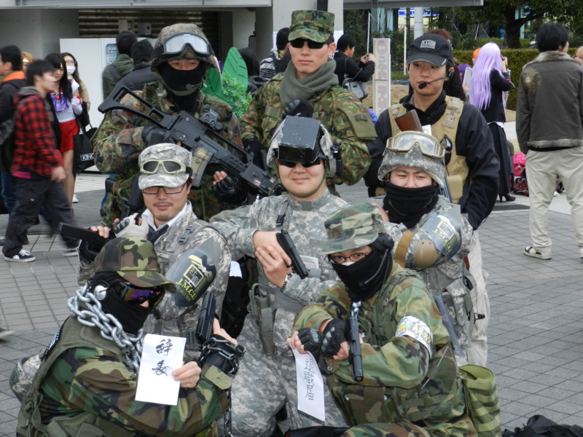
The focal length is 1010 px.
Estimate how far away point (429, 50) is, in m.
3.963
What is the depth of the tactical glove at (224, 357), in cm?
292.0
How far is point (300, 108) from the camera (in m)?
3.705
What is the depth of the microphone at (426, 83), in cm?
403.0
